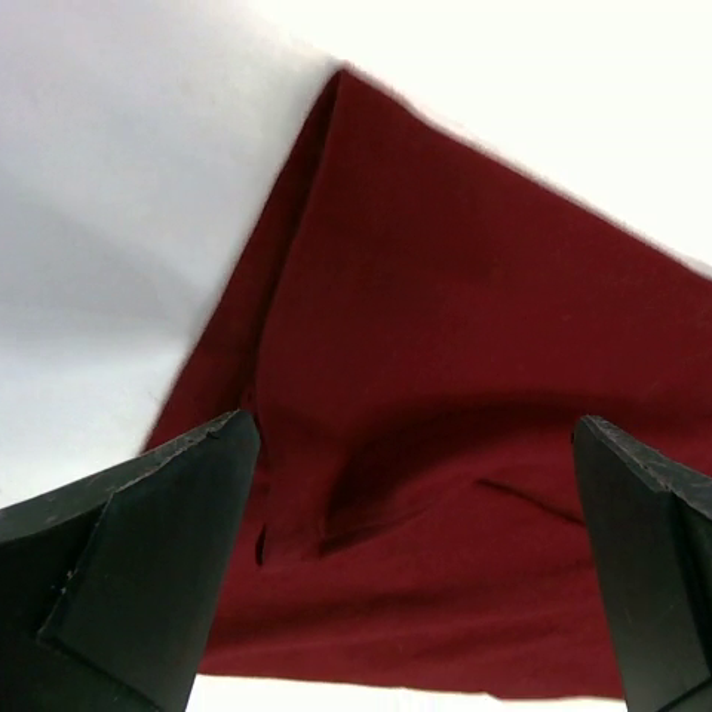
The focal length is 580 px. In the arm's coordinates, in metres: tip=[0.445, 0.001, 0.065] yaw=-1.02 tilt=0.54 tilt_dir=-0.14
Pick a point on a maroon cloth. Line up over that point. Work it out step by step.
Maroon cloth: pixel (424, 315)
Where the gripper would land: (366, 353)
Offset right in the image ~ 0.019 m
Offset up in the image ~ 0.010 m
Image right, in the arm's axes = (cos(yaw), sin(yaw)) = (cos(-1.02), sin(-1.02)) = (0.523, -0.852)
Image up, in the arm's axes = (-sin(yaw), cos(yaw)) = (0.852, 0.523)
Move = offset right * image right + offset up * image up = 0.019 * (0.523, -0.852) + 0.010 * (0.852, 0.523) = (0.018, -0.011) m
Goal = tip + move = (0.445, 0.001) + (0.018, -0.011) = (0.463, -0.010) m
Distance to move = sqrt(0.018**2 + (-0.011)**2) = 0.021 m
Lined up before moving (within 0.02 m)? 0.021 >= 0.02, so no
